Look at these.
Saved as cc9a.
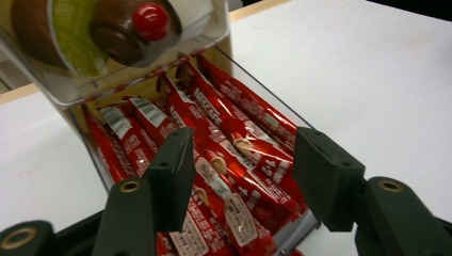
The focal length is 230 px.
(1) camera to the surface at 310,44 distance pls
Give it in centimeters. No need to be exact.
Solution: approximately 35 centimetres
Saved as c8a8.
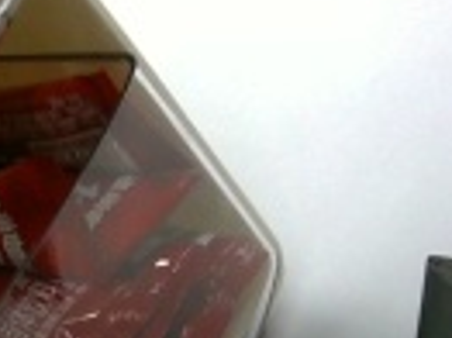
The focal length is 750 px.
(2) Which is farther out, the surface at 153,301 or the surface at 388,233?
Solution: the surface at 388,233
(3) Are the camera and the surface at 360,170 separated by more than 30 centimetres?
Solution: no
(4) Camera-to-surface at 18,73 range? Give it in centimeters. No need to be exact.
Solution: approximately 14 centimetres
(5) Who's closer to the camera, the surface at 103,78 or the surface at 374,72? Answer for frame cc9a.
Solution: the surface at 103,78
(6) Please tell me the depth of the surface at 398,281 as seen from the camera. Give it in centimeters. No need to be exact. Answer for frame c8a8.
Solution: approximately 18 centimetres
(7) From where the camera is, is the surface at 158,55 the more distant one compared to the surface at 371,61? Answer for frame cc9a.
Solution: no
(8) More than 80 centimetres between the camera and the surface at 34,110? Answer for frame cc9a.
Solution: no
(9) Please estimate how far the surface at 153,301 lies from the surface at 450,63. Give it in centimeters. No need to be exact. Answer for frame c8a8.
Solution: approximately 12 centimetres
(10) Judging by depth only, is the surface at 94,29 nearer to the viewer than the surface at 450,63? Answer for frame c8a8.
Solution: yes
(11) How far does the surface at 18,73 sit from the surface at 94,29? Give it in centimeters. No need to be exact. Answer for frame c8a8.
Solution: approximately 2 centimetres
